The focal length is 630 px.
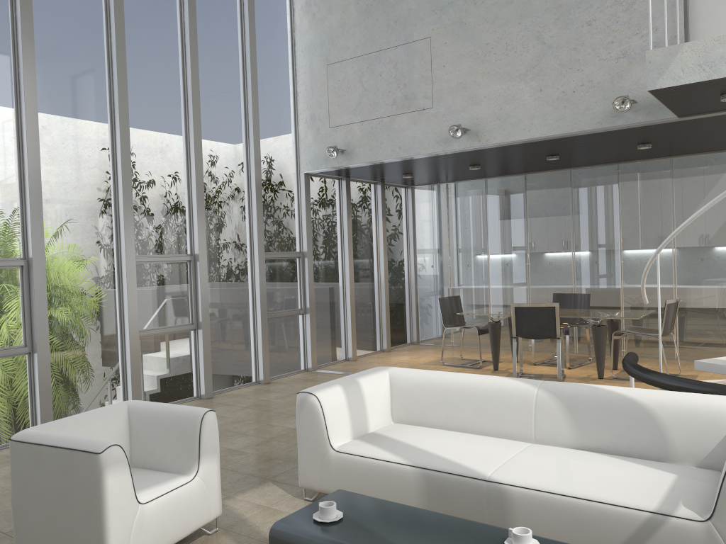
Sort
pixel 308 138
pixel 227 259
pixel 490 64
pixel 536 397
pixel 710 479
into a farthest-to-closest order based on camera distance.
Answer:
pixel 308 138
pixel 227 259
pixel 490 64
pixel 536 397
pixel 710 479

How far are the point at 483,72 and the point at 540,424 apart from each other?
441cm

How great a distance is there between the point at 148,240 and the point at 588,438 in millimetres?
4826

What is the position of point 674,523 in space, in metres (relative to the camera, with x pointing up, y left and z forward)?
(-1.07, -1.33, 2.69)

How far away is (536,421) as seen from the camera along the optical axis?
12.3 feet

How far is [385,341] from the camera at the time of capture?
32.8 feet

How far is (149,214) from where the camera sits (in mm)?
6610

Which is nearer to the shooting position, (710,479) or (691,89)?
(710,479)

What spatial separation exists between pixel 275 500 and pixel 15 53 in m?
4.45

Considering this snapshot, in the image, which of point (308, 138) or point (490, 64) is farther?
point (308, 138)

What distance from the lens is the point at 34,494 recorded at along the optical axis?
3.04 m

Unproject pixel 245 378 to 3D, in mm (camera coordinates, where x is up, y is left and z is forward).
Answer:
(-1302, 1432, 7674)

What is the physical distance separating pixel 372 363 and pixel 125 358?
3.68 metres

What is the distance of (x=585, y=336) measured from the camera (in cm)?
908

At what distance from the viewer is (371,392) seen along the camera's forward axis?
4232mm

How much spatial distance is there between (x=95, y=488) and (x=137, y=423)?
0.77 m

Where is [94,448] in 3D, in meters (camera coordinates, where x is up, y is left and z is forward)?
(-0.81, 1.23, 2.88)

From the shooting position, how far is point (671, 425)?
3322 mm

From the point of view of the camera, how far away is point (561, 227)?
30.2 feet

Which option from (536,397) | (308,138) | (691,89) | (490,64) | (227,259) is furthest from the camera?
(308,138)

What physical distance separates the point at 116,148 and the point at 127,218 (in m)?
0.71

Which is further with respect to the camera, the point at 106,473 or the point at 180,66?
the point at 180,66

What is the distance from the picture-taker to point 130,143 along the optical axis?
20.7 feet
